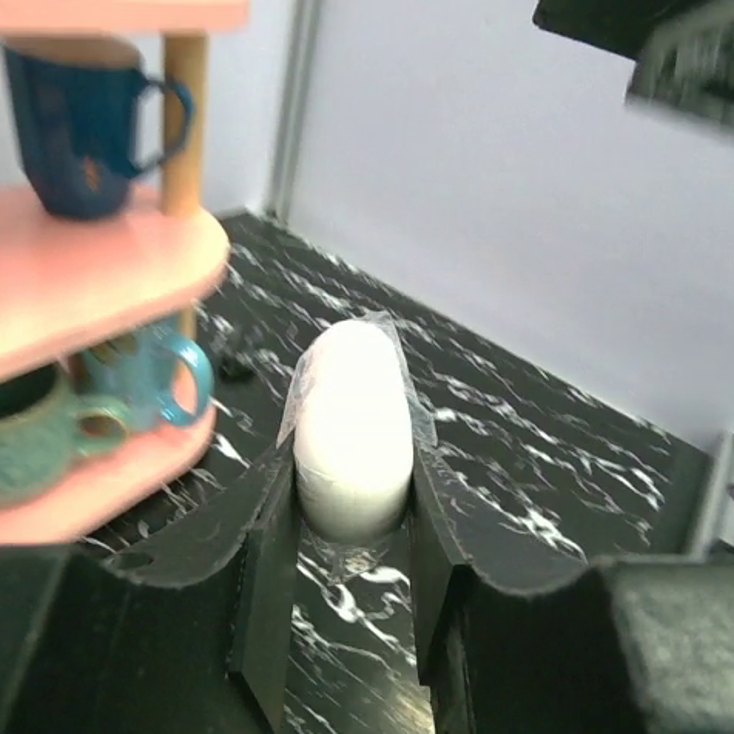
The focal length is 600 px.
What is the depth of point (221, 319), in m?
0.706
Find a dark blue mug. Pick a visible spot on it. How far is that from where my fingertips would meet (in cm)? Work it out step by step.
Where the fingertips would meet: at (352, 454), depth: about 14.9 cm
Dark blue mug: at (77, 88), depth: about 35.7 cm
Forward = object depth - fingertip depth = 35.7 - 14.9 = 20.8 cm
Right of the fingertips: about -16.7 cm
Down from the fingertips: about -19.2 cm
Total distance = sqrt(forward^2 + right^2 + down^2) = sqrt(20.8^2 + (-16.7)^2 + (-19.2)^2) = 32.9 cm
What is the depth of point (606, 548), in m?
0.560
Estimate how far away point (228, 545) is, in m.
0.081
